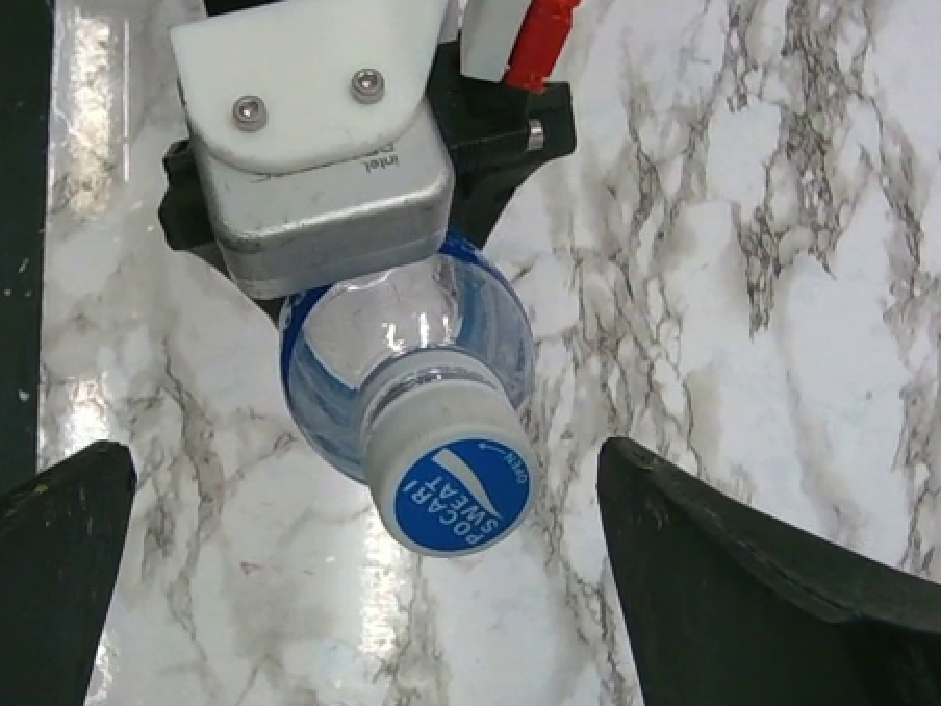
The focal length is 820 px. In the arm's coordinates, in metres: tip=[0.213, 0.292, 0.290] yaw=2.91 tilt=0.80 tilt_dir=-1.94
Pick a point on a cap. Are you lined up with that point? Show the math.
Cap: at (452, 469)
Where the gripper would land, going straight down: (361, 458)
Offset right in the picture: about 0.014 m
Offset up in the picture: about 0.000 m
Picture right, in the arm's axes = (cos(yaw), sin(yaw)) = (cos(2.91), sin(2.91)) = (-0.973, 0.230)
Picture up, in the arm's axes = (-sin(yaw), cos(yaw)) = (-0.230, -0.973)
Move = offset right * picture right + offset up * picture up = 0.014 * (-0.973, 0.230) + 0.000 * (-0.230, -0.973) = (-0.014, 0.003) m
Goal = tip + move = (0.213, 0.292) + (-0.014, 0.003) = (0.199, 0.295) m
Length of the move = sqrt((-0.014)^2 + 0.003^2) = 0.014 m
Lined up (within 0.02 m)? 0.014 < 0.02, so yes
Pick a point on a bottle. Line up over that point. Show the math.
Bottle: at (404, 361)
Where the gripper would land, going straight down: (361, 458)
Offset right in the picture: about 0.010 m
Offset up in the picture: about 0.017 m
Picture right, in the arm's axes = (cos(yaw), sin(yaw)) = (cos(2.91), sin(2.91)) = (-0.973, 0.230)
Picture up, in the arm's axes = (-sin(yaw), cos(yaw)) = (-0.230, -0.973)
Move = offset right * picture right + offset up * picture up = 0.010 * (-0.973, 0.230) + 0.017 * (-0.230, -0.973) = (-0.014, -0.014) m
Goal = tip + move = (0.213, 0.292) + (-0.014, -0.014) = (0.199, 0.278) m
Length of the move = sqrt((-0.014)^2 + (-0.014)^2) = 0.01980 m
Lined up already (within 0.02 m)? 0.01980 < 0.02, so yes
